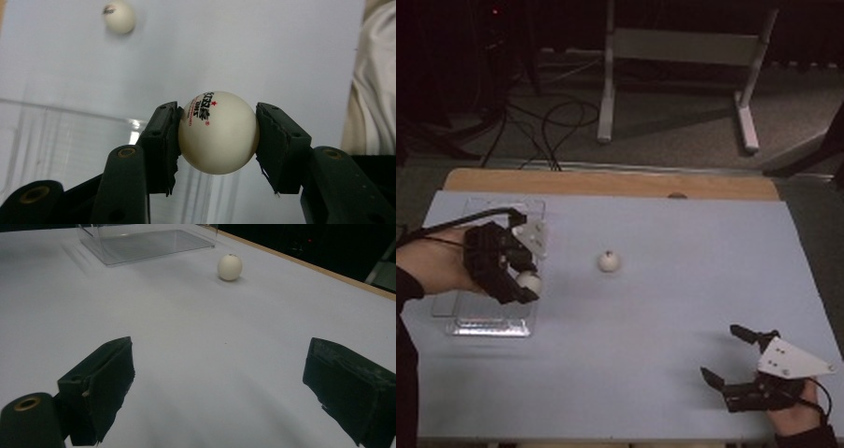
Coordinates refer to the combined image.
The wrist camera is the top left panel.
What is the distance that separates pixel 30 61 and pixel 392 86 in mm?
517

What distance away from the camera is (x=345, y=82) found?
0.848 feet

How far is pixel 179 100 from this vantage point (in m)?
0.275

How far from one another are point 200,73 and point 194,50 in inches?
1.30

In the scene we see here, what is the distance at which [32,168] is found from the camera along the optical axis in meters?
0.288

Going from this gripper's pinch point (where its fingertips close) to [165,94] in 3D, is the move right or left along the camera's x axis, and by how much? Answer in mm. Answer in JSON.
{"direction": "left", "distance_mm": 54}

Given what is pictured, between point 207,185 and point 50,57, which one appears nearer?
point 207,185

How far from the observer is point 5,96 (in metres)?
0.296

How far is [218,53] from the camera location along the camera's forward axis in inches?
10.73

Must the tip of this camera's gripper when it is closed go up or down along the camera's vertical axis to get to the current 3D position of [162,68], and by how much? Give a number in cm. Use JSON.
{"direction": "up", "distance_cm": 6.7}

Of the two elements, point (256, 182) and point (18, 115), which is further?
point (18, 115)

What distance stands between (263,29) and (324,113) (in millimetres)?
135

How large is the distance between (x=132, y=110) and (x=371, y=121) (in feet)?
1.145

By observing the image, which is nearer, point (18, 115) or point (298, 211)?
point (298, 211)

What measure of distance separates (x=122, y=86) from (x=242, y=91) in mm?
164

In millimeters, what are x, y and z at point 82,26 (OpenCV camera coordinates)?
(-166, -124, 290)

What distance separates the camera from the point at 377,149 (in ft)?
1.004

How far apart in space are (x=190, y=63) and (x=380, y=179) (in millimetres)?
318

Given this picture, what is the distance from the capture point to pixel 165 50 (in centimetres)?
27.9

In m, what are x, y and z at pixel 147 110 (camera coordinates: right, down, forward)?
(-0.070, -0.002, 0.278)

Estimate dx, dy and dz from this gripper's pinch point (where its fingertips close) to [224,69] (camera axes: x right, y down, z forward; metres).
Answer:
(0.026, -0.065, 0.158)

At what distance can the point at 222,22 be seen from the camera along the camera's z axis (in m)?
0.273

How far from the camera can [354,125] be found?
0.995 feet

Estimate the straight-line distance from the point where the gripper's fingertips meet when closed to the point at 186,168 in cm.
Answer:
17.2

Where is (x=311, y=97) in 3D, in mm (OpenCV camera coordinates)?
(147, -19, 261)
